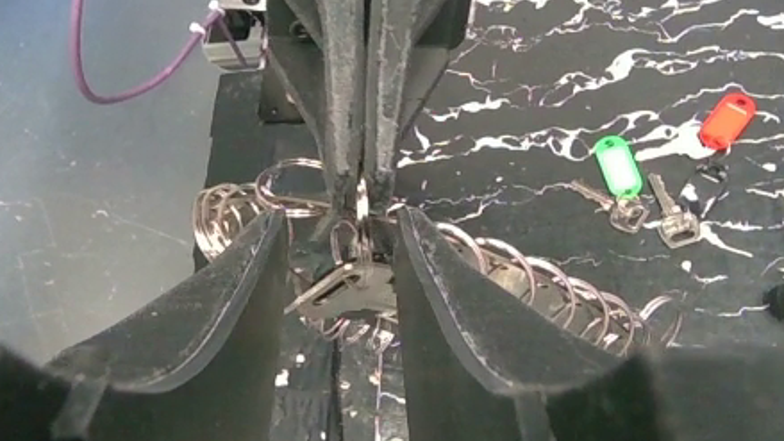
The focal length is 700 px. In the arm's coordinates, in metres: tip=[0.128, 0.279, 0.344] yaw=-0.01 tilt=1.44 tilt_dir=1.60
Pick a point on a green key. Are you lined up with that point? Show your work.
Green key: at (615, 152)
Spot straight below the gripper: (340, 225)
Gap right in the image ≈ 0.115 m
Gap up in the image ≈ 0.190 m
Image right, in the arm's axes = (cos(yaw), sin(yaw)) = (cos(-0.01), sin(-0.01)) = (1.000, -0.010)
Image up, in the arm's axes = (-sin(yaw), cos(yaw)) = (0.010, 1.000)
Move = gap right × image right + gap up × image up = 0.115 × (1.000, -0.010) + 0.190 × (0.010, 1.000) = (0.117, 0.189) m
New position = tip + move = (0.128, 0.279) + (0.117, 0.189) = (0.245, 0.468) m
Distance to move = √(0.117² + 0.189²) = 0.222 m
Lined up (within 0.02 m)? 0.222 ≥ 0.02, so no
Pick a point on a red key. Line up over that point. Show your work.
Red key: at (722, 129)
Spot straight below the gripper: (340, 225)
Gap right in the image ≈ 0.187 m
Gap up in the image ≈ 0.198 m
Image right, in the arm's axes = (cos(yaw), sin(yaw)) = (cos(-0.01), sin(-0.01)) = (1.000, -0.010)
Image up, in the arm's axes = (-sin(yaw), cos(yaw)) = (0.010, 1.000)
Move = gap right × image right + gap up × image up = 0.187 × (1.000, -0.010) + 0.198 × (0.010, 1.000) = (0.189, 0.196) m
New position = tip + move = (0.128, 0.279) + (0.189, 0.196) = (0.317, 0.475) m
Distance to move = √(0.189² + 0.196²) = 0.272 m
Lined up to begin with (within 0.02 m)? 0.272 ≥ 0.02, so no
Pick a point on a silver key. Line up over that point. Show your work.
Silver key: at (677, 231)
Spot straight below the gripper: (340, 225)
Gap right in the image ≈ 0.143 m
Gap up in the image ≈ 0.129 m
Image right, in the arm's axes = (cos(yaw), sin(yaw)) = (cos(-0.01), sin(-0.01)) = (1.000, -0.010)
Image up, in the arm's axes = (-sin(yaw), cos(yaw)) = (0.010, 1.000)
Move = gap right × image right + gap up × image up = 0.143 × (1.000, -0.010) + 0.129 × (0.010, 1.000) = (0.144, 0.128) m
New position = tip + move = (0.128, 0.279) + (0.144, 0.128) = (0.272, 0.407) m
Distance to move = √(0.144² + 0.128²) = 0.193 m
Lined up to begin with (within 0.02 m)? 0.193 ≥ 0.02, so no
